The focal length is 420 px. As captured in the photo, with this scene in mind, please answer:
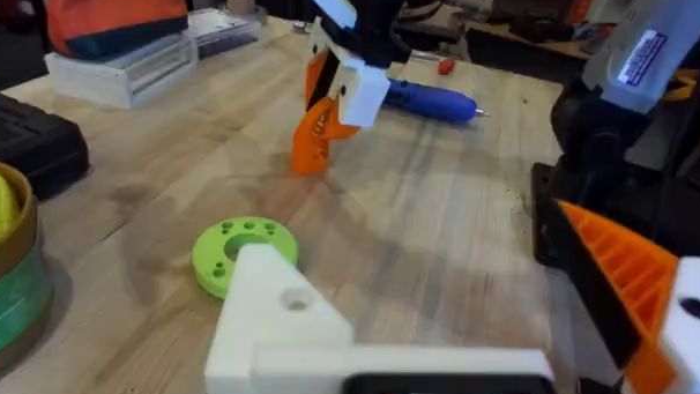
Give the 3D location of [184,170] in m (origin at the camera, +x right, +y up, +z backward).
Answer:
(-0.186, 0.030, -0.474)

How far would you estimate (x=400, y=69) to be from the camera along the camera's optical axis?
0.82 metres

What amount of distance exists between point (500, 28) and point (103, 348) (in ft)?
6.04

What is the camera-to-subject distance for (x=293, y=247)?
1.215 feet

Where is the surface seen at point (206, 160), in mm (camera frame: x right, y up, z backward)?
(-168, 43, -493)

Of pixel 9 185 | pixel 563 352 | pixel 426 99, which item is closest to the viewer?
pixel 9 185

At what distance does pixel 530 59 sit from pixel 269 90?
126.2 cm

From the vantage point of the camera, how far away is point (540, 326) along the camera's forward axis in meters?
0.36

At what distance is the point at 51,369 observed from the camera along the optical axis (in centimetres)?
27.9

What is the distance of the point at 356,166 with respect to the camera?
52.4 centimetres

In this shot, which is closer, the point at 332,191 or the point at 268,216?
the point at 268,216

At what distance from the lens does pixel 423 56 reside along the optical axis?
899 mm

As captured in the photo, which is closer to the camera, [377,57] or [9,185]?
[9,185]

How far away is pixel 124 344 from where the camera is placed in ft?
0.98

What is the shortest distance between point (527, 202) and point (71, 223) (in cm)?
48.7

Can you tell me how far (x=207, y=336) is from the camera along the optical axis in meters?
0.31

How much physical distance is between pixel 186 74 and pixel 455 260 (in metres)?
0.52
